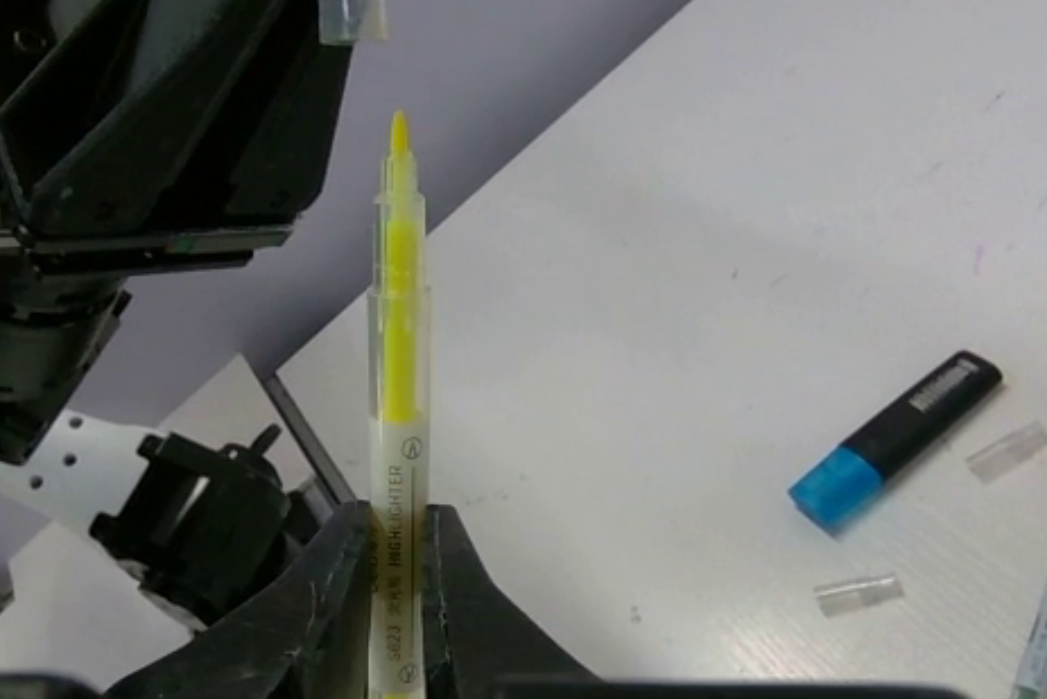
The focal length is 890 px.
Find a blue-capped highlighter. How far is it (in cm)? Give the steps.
Position in the image: (842, 487)
Edge pixels: (808, 515), (982, 359)
Size in pixels = √((982 - 808)² + (515 - 359)²) = 234 px
Actual size ≈ 10.6 cm
Depth = focal length × actual size / size in pixels = 890 × 10.6 / 234 = 40.3 cm
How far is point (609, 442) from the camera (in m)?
0.498
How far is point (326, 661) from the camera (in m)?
0.091
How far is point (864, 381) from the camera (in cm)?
43.5
